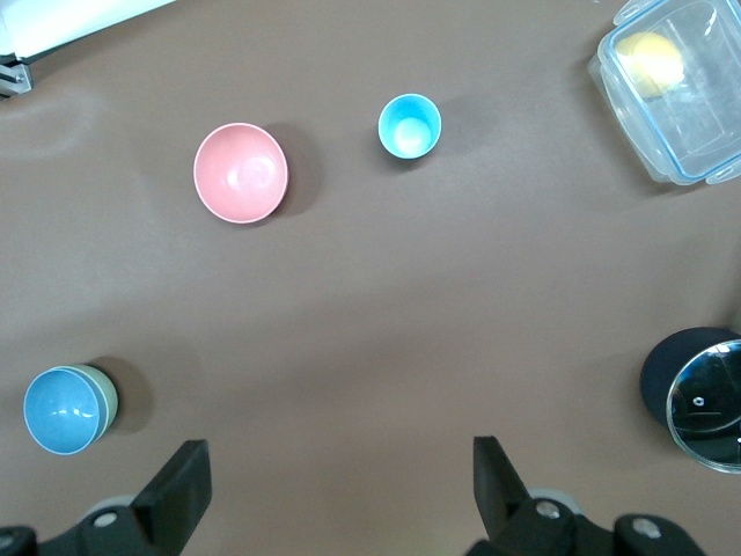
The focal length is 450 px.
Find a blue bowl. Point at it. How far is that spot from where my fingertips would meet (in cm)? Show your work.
Where the fingertips would meet: at (343, 443), depth: about 16.4 cm
Blue bowl: at (410, 122), depth: about 60.9 cm
Forward = object depth - fingertip depth = 60.9 - 16.4 = 44.5 cm
Right of the fingertips: about 6.1 cm
Down from the fingertips: about -27.4 cm
Distance = sqrt(forward^2 + right^2 + down^2) = sqrt(44.5^2 + 6.1^2 + (-27.4)^2) = 52.6 cm
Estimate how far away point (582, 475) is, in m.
0.655
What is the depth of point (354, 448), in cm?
69.9
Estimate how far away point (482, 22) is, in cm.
58.7
